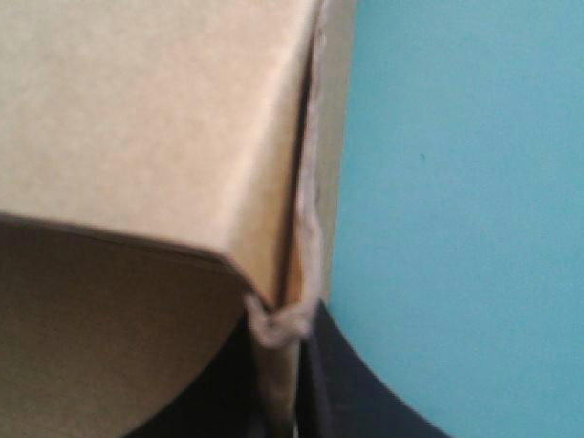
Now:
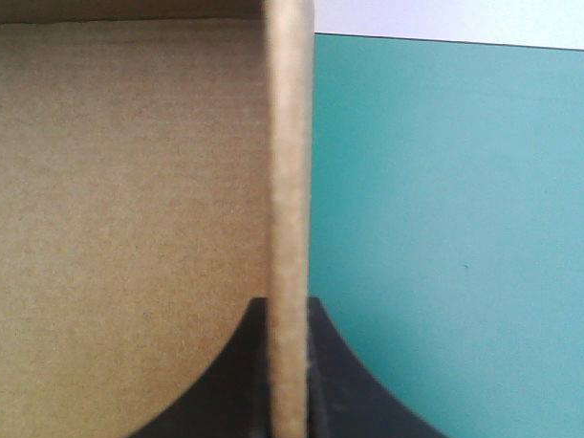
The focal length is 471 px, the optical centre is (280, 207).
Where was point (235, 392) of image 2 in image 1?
on the gripper
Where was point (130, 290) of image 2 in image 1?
out of view
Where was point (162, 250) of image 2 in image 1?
out of view
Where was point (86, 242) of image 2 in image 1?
out of view
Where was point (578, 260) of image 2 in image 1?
[549, 150]
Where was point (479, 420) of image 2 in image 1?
[425, 336]
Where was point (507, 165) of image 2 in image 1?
[468, 46]
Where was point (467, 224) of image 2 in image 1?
[419, 108]
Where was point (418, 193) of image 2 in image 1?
[362, 73]
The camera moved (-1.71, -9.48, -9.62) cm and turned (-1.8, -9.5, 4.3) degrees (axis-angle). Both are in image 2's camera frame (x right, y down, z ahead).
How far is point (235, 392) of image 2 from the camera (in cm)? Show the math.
Same point in image 1: it moves with the camera, so can't triangulate
Depth by eye ≈ 7.6 cm
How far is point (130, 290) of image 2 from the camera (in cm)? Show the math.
Same point in image 1: out of view, so can't triangulate
Depth by eye ≈ 16.6 cm
